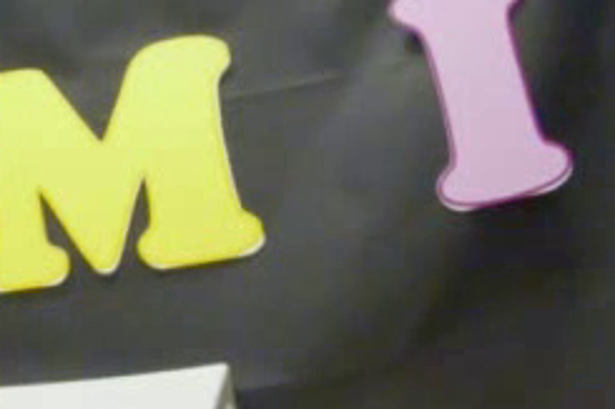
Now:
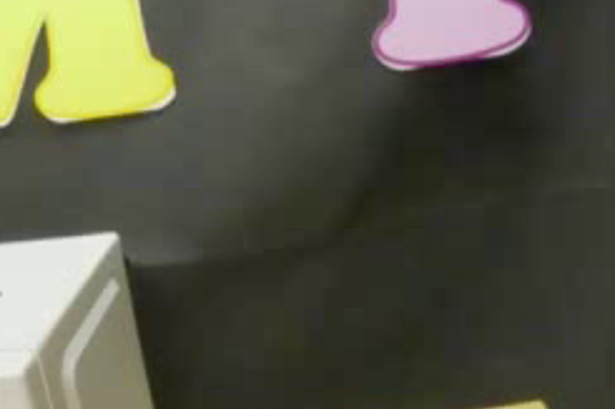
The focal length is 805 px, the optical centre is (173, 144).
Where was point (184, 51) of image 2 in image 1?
[271, 203]
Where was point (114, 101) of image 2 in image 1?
[210, 249]
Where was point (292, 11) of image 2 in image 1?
[365, 163]
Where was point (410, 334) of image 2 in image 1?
out of view
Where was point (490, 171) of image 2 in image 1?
[543, 290]
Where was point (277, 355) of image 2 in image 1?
out of view
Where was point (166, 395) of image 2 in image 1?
out of view
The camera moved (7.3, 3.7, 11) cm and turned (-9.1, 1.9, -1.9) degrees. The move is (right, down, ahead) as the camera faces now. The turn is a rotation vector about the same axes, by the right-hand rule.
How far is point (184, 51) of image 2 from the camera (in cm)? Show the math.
In image 1: (271, 203)
Lens distortion: too large to triangulate
Depth by eye ≈ 82.4 cm
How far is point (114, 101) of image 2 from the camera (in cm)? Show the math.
In image 1: (210, 249)
Lens distortion: too large to triangulate
Depth by eye ≈ 83.5 cm
